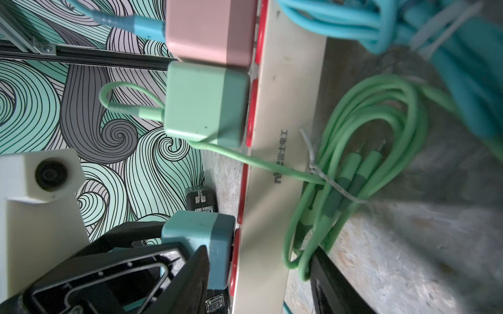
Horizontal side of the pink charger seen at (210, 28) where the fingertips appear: right
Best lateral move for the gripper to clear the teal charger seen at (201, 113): right.
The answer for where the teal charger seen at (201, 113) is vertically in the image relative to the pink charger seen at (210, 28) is down.
